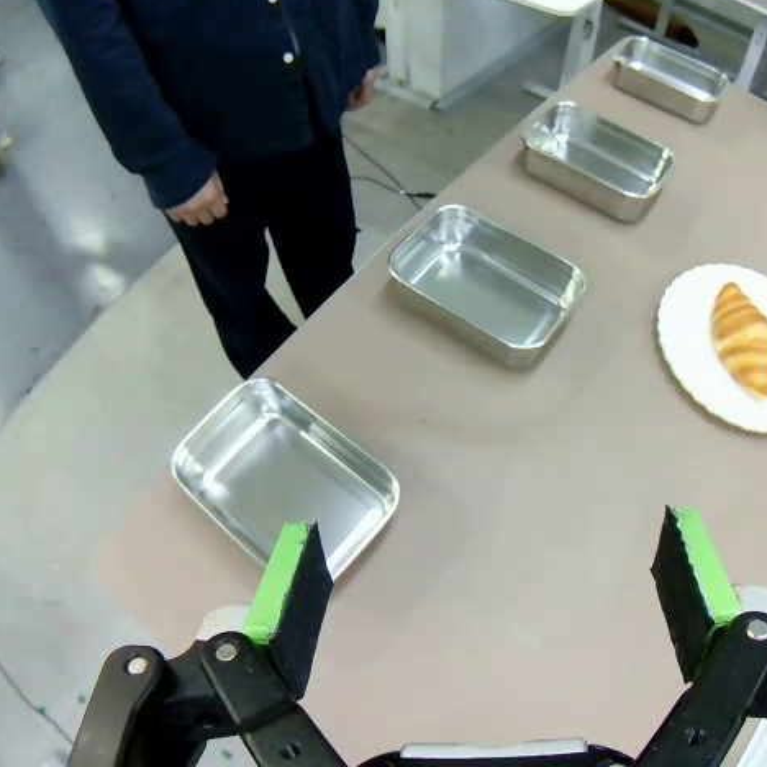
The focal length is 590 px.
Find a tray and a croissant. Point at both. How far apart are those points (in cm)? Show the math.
Tray: at (285, 477), depth ≈ 52.4 cm
Croissant: at (744, 336), depth ≈ 58.7 cm
Gap across the image ≈ 49.1 cm
Depth gap = 58.7 − 52.4 = 6.3 cm
Distance = √(gap across the image² + depth gap²) = √(49.1² + 6.3²) = 49.5 cm
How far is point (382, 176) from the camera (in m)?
2.02
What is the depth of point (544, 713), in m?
0.44
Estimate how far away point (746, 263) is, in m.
0.69
